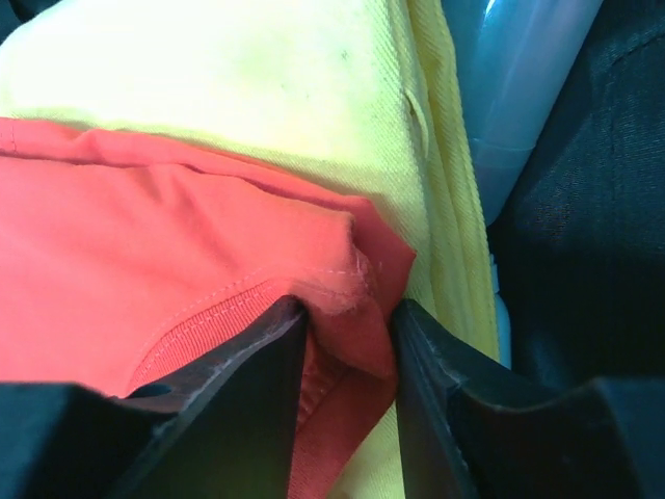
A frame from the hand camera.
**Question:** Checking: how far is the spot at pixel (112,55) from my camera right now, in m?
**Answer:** Close to 0.167 meters.

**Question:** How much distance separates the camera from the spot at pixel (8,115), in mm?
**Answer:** About 205 millimeters from the camera.

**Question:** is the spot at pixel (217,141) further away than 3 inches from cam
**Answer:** Yep

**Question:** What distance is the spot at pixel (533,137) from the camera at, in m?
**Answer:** Looks like 0.148 meters.

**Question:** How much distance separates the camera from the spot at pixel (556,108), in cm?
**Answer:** I'd estimate 14.1 centimeters.

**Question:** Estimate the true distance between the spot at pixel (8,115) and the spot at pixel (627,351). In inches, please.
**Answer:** Best guess: 9.9 inches.

